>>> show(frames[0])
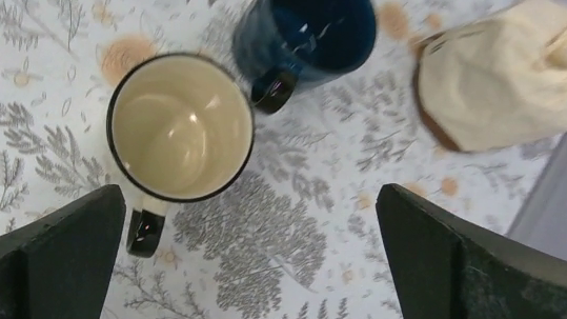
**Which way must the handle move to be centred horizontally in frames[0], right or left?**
right

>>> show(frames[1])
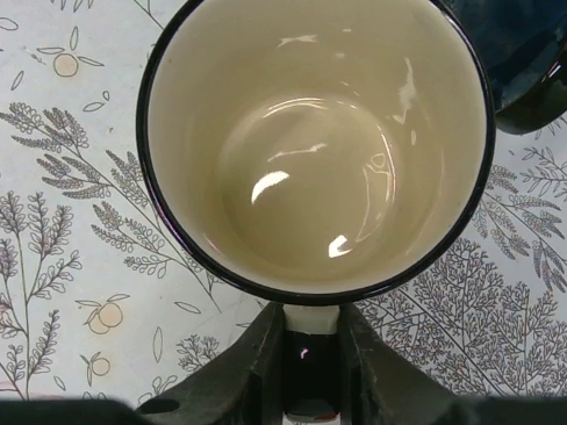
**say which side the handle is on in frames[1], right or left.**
right

